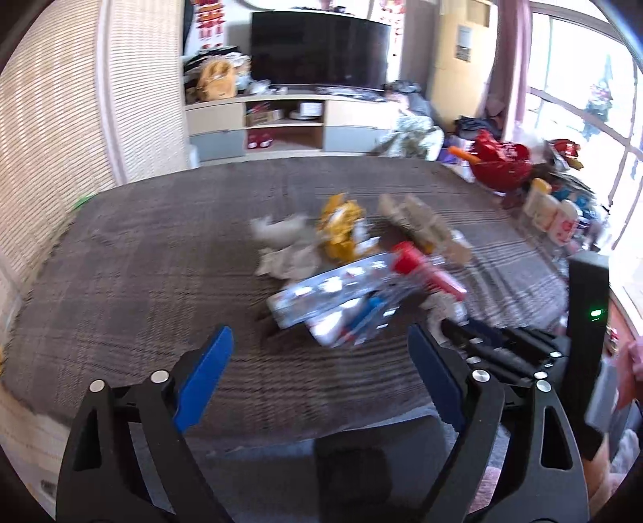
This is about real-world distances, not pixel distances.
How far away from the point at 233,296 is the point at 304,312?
0.105 metres

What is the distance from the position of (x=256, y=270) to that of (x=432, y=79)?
211.7 centimetres

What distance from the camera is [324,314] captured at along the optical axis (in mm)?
193

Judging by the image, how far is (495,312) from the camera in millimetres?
244

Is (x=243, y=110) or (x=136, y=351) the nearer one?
(x=136, y=351)

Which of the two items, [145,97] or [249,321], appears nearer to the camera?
[249,321]

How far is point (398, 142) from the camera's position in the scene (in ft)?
4.882

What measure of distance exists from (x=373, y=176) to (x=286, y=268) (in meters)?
0.346

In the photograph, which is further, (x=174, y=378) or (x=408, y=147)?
(x=408, y=147)

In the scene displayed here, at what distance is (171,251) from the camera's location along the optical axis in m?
0.290

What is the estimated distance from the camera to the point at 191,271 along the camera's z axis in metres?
0.267

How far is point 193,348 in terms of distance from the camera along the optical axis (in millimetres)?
197

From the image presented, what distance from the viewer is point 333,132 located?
1.440 m

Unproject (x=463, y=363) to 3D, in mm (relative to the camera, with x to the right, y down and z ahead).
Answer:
(54, 39, 77)

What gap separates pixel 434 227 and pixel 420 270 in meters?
0.120

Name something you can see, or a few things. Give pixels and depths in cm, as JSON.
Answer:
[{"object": "plastic bottle", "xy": [321, 295], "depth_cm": 18.3}]

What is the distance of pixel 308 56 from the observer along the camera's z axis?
4.412 ft

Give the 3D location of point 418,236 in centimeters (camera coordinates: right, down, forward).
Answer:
(13.3, -3.2, 32.3)
